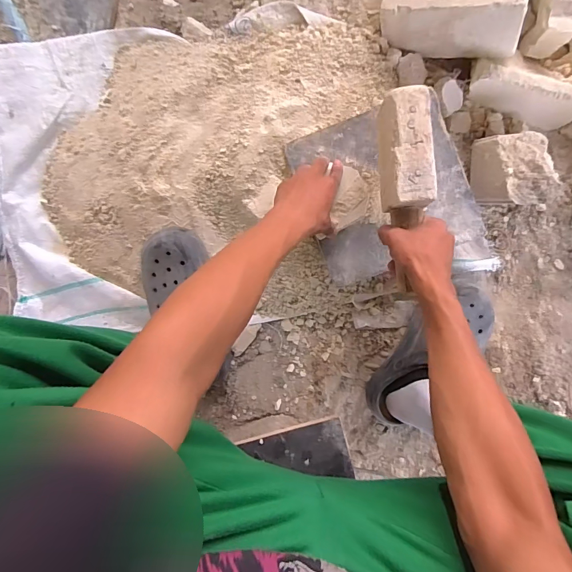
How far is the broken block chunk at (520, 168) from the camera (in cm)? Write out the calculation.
Endpoints: (470, 175), (558, 175)
Physical span ~ 14.3 cm
Apparent span = 558 - 470 = 88 px
Focal length ~ 370 px
Depth = focal length * physical span / apparent span = 370 * 14.3 / 88 = 60.1 cm
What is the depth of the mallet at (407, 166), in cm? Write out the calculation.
Endpoints: (401, 87), (411, 227)
Physical span ~ 18.1 cm
Apparent span = sqrt((411 - 401)**2 + (227 - 87)**2) = 140 px
Depth = focal length * physical span / apparent span = 370 * 18.1 / 140 = 47.8 cm
